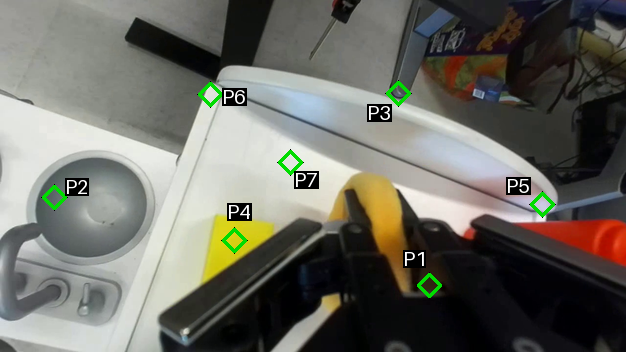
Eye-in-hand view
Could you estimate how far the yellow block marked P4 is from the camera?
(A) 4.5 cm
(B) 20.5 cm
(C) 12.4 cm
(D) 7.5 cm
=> B
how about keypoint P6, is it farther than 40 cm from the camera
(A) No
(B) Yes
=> A
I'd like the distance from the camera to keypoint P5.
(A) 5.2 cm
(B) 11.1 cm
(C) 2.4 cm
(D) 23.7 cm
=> D
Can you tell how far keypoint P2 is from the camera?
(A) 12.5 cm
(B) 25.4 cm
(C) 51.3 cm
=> C
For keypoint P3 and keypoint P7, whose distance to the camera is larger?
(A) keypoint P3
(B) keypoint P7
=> A
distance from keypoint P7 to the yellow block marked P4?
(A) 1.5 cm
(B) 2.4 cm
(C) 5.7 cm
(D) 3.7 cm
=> C
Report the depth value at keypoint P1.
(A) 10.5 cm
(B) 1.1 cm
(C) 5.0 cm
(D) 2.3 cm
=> A
